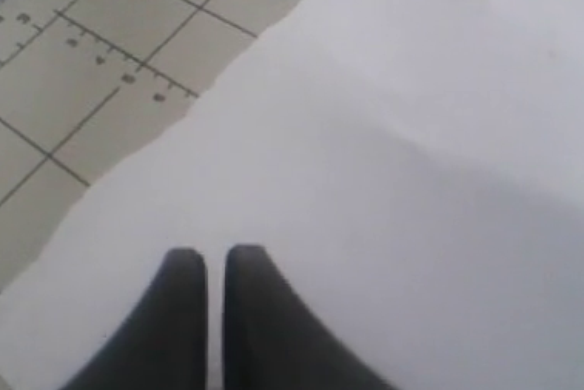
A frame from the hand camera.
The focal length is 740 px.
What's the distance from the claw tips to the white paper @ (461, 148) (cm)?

Around 5.8 centimeters.

